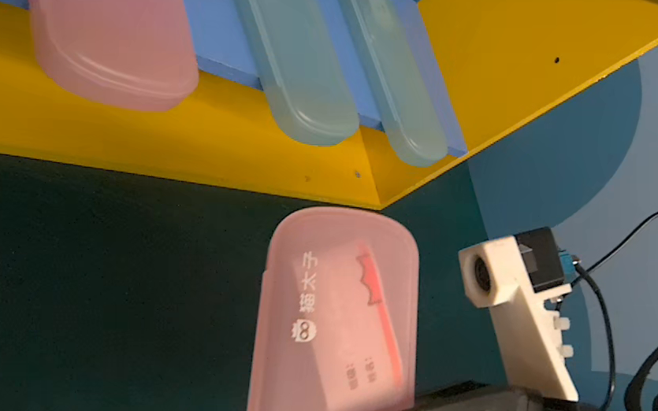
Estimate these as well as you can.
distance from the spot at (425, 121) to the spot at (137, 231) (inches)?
9.8 in.
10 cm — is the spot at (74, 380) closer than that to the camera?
No.
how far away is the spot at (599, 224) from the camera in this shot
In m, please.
0.774 m.
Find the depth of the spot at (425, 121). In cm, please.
47.7 cm.
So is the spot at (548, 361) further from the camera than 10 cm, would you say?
Yes.
